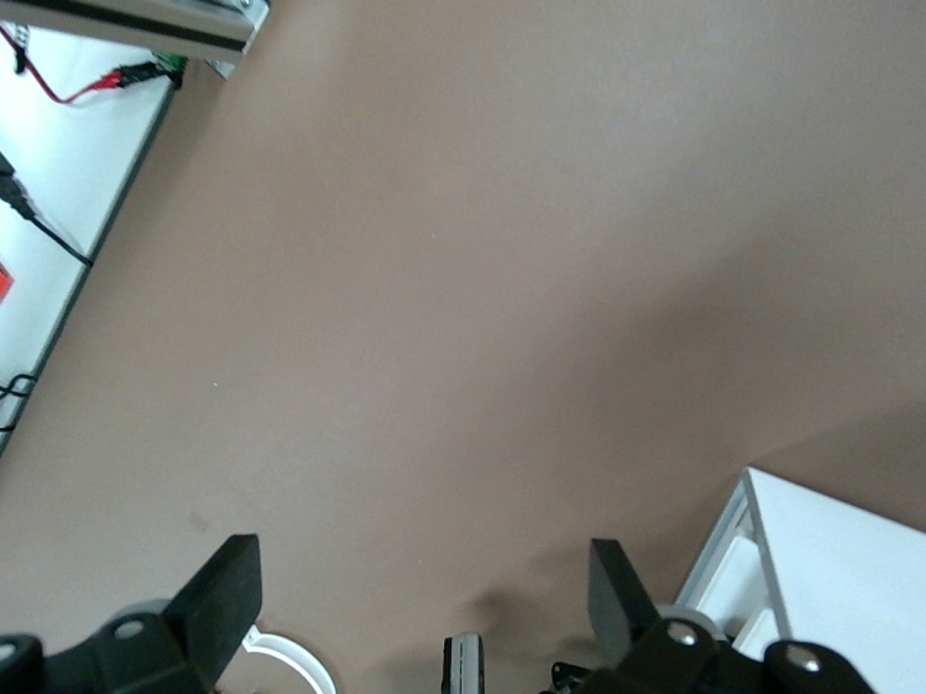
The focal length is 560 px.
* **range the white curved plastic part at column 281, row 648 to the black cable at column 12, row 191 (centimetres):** 63.6
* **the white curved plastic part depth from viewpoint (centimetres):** 72.4
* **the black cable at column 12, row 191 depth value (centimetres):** 62.3
